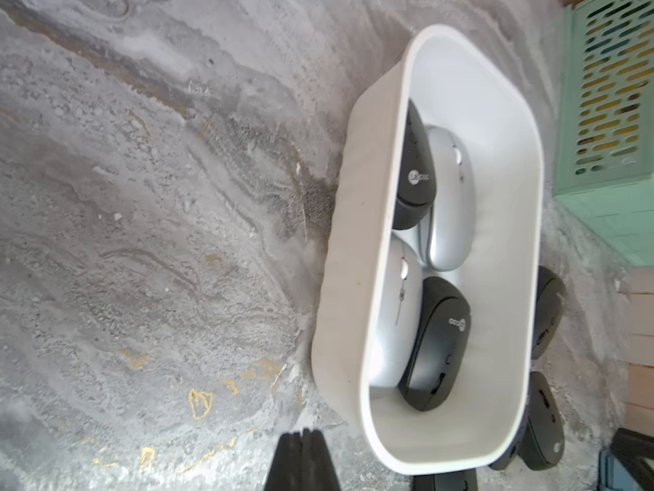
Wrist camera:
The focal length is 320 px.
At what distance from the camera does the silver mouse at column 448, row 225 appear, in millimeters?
About 251 millimeters.
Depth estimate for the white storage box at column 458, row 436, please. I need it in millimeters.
About 219 millimeters.
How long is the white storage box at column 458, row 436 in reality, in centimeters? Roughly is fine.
About 24 centimeters.
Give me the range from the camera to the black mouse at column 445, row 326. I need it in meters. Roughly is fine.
About 0.24 meters.
